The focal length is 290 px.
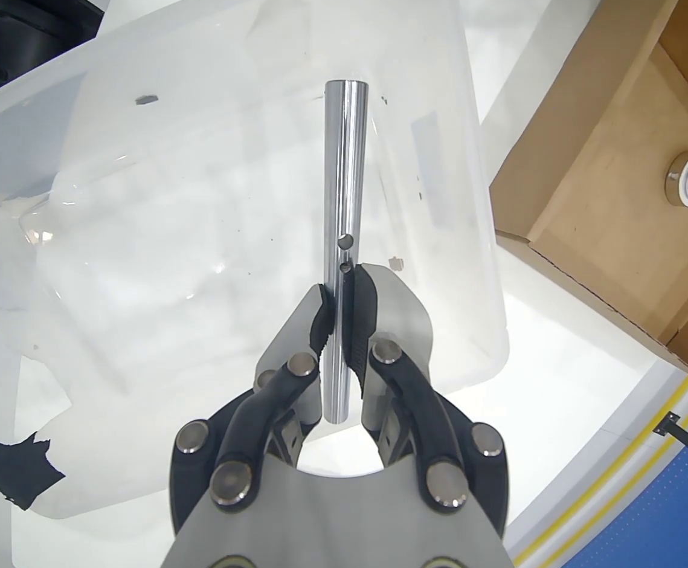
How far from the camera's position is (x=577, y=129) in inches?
6.16

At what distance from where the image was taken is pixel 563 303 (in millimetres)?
282

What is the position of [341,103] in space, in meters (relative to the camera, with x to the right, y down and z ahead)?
(-0.002, -0.062, 0.097)

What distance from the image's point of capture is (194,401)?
257mm

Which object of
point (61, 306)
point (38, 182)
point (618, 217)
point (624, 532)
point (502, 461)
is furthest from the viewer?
point (624, 532)

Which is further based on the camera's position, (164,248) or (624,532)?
(624,532)

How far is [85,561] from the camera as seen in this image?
0.29 meters

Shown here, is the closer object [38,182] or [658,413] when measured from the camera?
[38,182]

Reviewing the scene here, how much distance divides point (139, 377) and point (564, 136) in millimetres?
354

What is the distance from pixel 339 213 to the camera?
11.3 centimetres

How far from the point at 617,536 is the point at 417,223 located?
91.42 inches

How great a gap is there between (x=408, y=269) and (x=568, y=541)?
2.46 m

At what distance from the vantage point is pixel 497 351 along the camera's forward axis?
0.937 feet

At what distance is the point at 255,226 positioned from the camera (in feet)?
0.71

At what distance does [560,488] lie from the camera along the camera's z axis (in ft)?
4.84

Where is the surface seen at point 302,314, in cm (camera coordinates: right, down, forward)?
(-1.6, 1.3, 10.8)

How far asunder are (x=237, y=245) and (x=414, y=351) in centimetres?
17.2

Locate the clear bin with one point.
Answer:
(154,195)

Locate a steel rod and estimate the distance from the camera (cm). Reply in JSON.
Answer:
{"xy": [345, 164], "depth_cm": 10.6}
